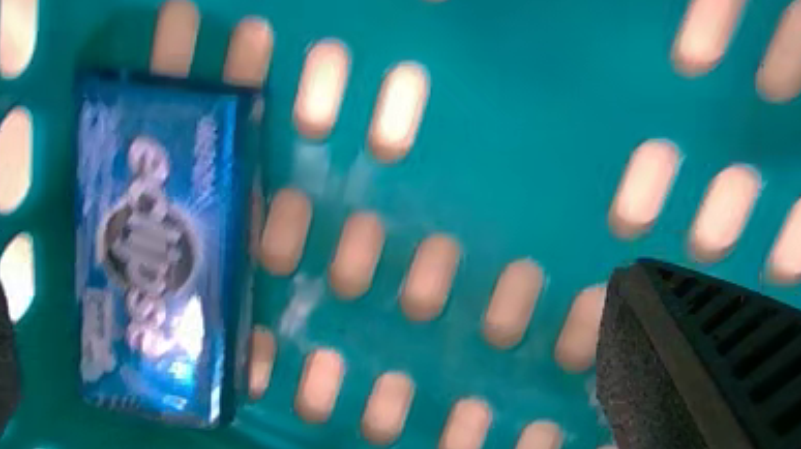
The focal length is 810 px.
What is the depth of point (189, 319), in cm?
18.0
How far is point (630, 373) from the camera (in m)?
0.11
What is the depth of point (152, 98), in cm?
16.8
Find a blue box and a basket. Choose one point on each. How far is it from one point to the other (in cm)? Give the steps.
Blue box: pixel (168, 147), depth ~ 17.0 cm
Basket: pixel (578, 3), depth ~ 16.9 cm
Gap in the image plane ~ 9.1 cm
Depth gap = 17.0 - 16.9 = 0.1 cm
Distance = sqrt(gap in the image plane**2 + depth gap**2) = sqrt(9.1**2 + 0.1**2) = 9.1 cm
